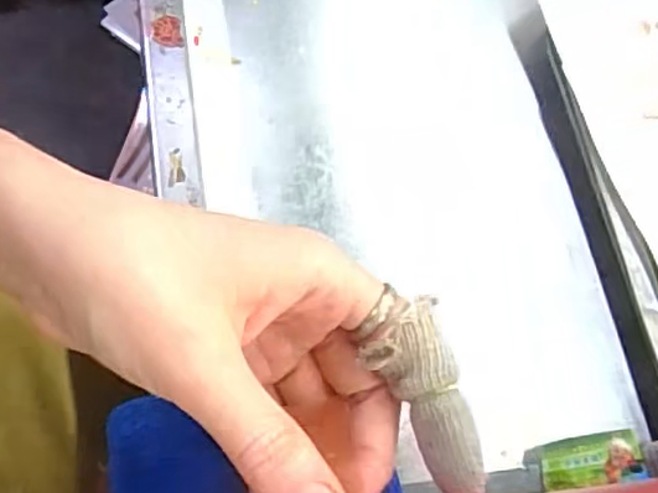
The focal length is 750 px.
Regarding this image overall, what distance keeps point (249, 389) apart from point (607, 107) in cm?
25.9

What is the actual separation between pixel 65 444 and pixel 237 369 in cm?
27.6

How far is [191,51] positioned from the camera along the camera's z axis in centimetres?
38.0

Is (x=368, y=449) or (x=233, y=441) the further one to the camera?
(x=368, y=449)

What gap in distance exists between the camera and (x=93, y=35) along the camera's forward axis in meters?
1.095

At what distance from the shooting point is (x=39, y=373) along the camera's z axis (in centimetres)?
44.4

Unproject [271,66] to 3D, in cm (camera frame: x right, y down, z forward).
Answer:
(-3.1, -9.4, 38.5)

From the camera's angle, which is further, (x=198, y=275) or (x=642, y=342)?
(x=642, y=342)

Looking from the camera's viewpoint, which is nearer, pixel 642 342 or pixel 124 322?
pixel 124 322

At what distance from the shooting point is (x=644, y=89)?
1.284 ft

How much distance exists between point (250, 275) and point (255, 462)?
0.051 m

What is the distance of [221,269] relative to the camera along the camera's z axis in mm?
216

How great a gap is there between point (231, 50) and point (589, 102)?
0.182m

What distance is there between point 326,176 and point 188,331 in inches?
7.18

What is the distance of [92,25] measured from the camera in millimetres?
1081

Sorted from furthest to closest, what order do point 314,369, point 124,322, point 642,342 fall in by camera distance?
point 642,342 → point 314,369 → point 124,322

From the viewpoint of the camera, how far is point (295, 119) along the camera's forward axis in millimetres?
376

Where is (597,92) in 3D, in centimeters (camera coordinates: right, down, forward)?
(13.2, -7.7, 38.5)

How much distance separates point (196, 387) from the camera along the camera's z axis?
7.92 inches

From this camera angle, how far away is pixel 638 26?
1.300 ft

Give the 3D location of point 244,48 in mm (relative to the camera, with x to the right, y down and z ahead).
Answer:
(-45, -104, 387)

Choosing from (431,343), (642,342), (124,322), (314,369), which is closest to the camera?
(124,322)

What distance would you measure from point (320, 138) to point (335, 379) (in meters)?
0.156
